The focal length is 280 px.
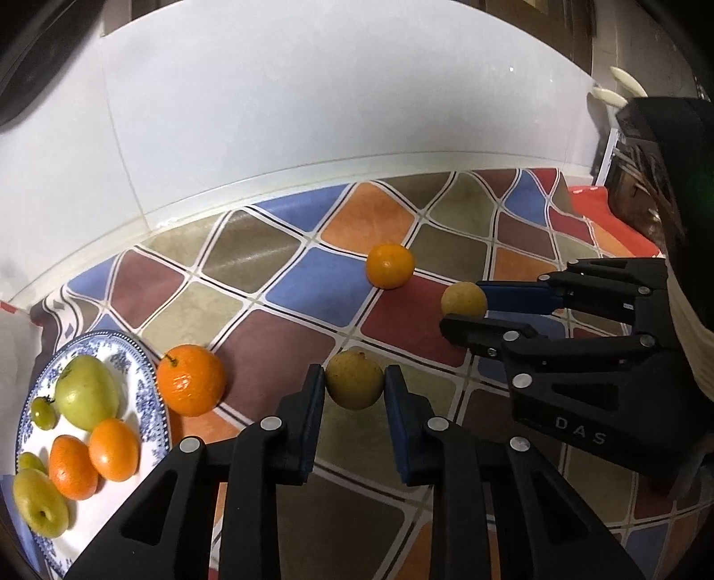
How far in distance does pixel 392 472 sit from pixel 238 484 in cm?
8.5

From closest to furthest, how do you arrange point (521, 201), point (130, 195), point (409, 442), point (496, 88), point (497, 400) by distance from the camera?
point (409, 442) < point (497, 400) < point (130, 195) < point (496, 88) < point (521, 201)

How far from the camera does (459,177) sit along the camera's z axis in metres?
0.24

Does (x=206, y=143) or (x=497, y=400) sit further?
(x=206, y=143)

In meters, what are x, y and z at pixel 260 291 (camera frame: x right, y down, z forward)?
(-0.071, -0.009, 0.200)

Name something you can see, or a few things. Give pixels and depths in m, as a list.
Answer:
- checkered desk (313, 286): 0.202 m
- plate (154, 404): 0.121 m

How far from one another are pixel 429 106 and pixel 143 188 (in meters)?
0.28

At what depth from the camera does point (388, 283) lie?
188 mm

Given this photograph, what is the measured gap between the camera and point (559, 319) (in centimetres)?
17.1

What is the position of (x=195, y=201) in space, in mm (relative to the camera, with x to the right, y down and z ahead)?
(-143, -91, 205)

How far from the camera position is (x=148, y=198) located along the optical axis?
182mm

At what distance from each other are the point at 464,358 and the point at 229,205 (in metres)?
0.22

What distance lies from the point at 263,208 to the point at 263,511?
0.21m

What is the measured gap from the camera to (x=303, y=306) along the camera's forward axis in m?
0.19

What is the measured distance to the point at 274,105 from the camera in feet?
0.57

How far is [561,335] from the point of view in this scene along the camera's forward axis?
161mm

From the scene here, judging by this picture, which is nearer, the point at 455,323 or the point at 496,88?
the point at 455,323

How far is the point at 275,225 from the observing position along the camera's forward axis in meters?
0.21
